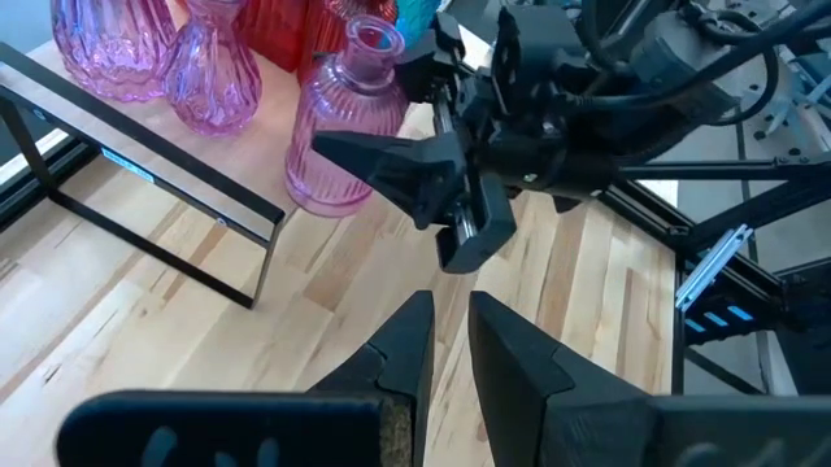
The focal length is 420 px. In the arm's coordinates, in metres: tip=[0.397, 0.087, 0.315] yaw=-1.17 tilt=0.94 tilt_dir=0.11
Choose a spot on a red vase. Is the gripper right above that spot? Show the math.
Red vase: pixel (325, 38)
Spot straight below the gripper: (294, 431)
Offset right in the picture ≈ -0.042 m, after correcting for the viewing angle (in raw pixels, the point is right of the landing spot)
Offset up in the picture ≈ 0.244 m
Picture right, in the arm's axes = (cos(yaw), sin(yaw)) = (cos(-1.17), sin(-1.17)) = (0.390, -0.921)
Picture up, in the arm's axes = (-sin(yaw), cos(yaw)) = (0.921, 0.390)
Move = offset right · picture right + offset up · picture up = -0.042 · (0.390, -0.921) + 0.244 · (0.921, 0.390) = (0.208, 0.134) m
Target = tip + move = (0.397, 0.087) + (0.208, 0.134) = (0.605, 0.221) m
Length of the move = √(0.208² + 0.134²) = 0.247 m
Lined up (within 0.02 m)? 0.247 ≥ 0.02, so no
